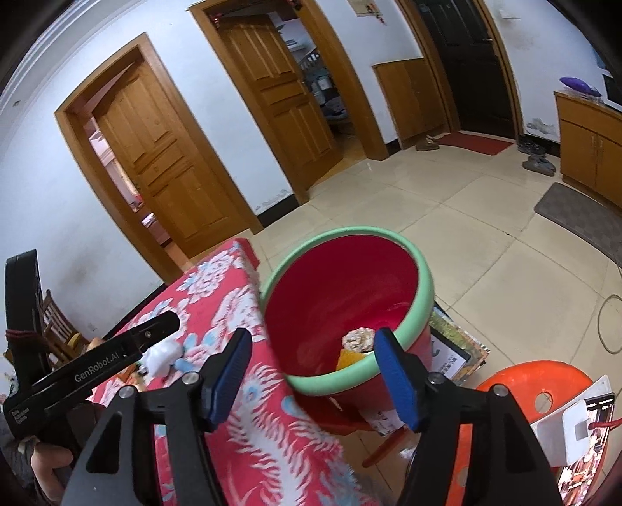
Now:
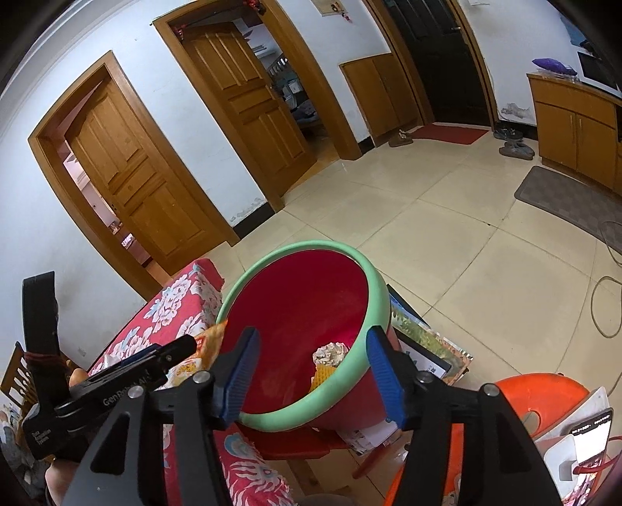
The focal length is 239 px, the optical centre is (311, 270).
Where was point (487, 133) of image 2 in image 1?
[512, 145]
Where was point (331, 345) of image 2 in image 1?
[361, 329]
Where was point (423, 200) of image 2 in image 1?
[447, 205]
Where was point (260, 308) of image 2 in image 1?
[303, 286]
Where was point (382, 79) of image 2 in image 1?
[413, 83]
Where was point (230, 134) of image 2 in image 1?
[261, 124]
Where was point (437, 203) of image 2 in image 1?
[460, 209]
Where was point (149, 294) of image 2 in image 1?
[166, 275]
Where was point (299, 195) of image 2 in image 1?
[324, 190]
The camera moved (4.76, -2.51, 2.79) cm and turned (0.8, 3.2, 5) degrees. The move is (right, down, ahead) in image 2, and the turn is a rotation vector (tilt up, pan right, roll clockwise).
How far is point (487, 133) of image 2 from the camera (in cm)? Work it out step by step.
Same point in image 1: (512, 145)
Lens distortion: too large to triangulate
Depth by eye: about 137.9 cm
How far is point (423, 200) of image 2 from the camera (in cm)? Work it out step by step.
Same point in image 1: (447, 205)
Lens distortion: too large to triangulate
Depth by eye: about 116.1 cm
